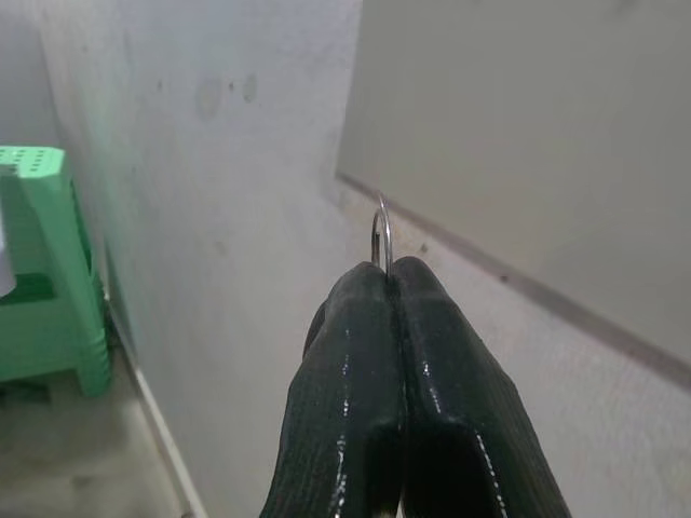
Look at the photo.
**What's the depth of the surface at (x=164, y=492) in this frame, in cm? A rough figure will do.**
~91 cm.

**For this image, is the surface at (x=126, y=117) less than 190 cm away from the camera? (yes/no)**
Yes.

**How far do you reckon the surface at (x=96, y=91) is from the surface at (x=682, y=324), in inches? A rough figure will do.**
~43 in.

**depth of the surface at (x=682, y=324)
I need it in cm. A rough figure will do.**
~16 cm.

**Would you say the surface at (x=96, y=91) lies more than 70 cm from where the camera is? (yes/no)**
Yes.

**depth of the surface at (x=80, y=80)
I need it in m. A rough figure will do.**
~1.05 m.

